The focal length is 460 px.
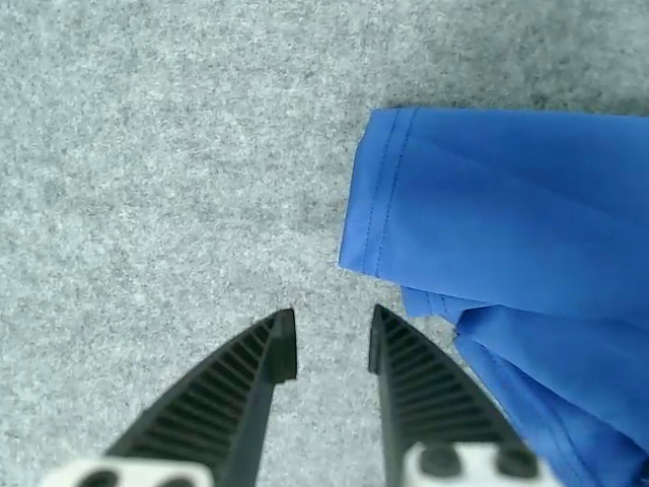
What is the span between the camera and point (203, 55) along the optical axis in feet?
0.71

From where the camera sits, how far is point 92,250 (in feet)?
0.77

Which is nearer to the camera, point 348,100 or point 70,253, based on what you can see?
point 348,100

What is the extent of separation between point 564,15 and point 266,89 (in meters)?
0.13

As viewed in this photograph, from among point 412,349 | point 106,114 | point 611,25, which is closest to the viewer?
point 412,349

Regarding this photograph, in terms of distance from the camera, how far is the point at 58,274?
24.0cm

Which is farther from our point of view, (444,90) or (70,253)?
(70,253)

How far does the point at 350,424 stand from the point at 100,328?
0.14 meters

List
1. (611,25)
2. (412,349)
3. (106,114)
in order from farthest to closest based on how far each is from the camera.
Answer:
(106,114) → (611,25) → (412,349)

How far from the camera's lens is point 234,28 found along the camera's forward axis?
0.21m

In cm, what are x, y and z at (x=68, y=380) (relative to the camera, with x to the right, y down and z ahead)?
(-13.7, 7.3, 24.7)

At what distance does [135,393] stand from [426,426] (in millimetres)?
202

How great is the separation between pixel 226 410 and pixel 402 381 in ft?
0.12

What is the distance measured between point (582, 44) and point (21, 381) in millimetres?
323

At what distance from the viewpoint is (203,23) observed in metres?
0.22

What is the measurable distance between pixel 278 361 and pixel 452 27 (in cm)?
16.4

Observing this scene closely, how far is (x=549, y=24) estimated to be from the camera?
197 mm

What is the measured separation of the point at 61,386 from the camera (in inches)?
9.74

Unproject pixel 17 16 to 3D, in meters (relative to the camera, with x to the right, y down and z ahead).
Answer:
(-0.152, -0.114, 0.226)

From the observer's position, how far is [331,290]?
0.730ft

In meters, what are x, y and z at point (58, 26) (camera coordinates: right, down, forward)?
(-0.130, -0.107, 0.224)

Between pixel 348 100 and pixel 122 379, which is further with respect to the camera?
pixel 122 379

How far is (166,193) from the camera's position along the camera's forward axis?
8.94 inches
